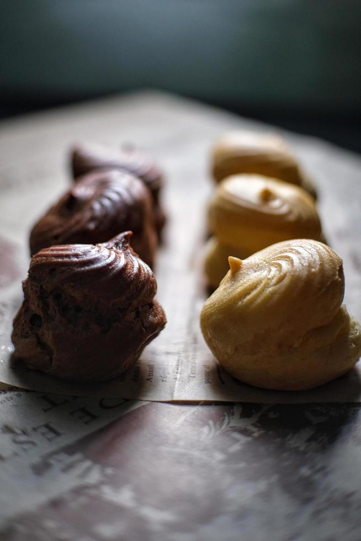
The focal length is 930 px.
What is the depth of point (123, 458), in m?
0.306
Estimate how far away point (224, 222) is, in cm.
39.1
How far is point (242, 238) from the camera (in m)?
0.389
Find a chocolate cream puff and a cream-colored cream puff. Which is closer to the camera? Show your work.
Chocolate cream puff: at (86, 310), depth ≈ 32.4 cm
Cream-colored cream puff: at (255, 219), depth ≈ 38.3 cm
Comparison: 32.4 < 38.3
Answer: chocolate cream puff
